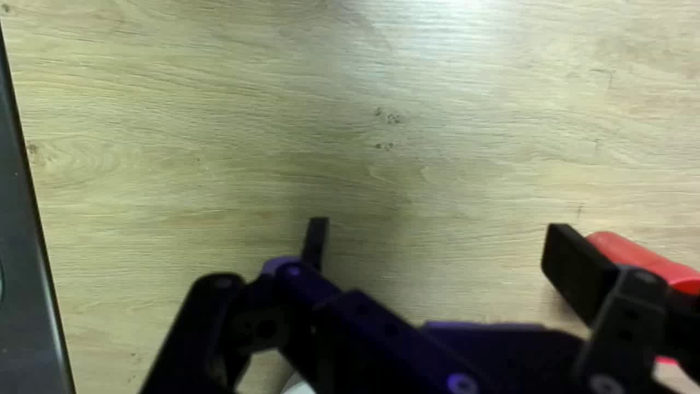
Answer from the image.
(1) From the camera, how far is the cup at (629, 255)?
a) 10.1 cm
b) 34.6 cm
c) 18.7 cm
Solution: b
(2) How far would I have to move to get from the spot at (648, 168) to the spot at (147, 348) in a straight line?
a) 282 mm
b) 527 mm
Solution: b
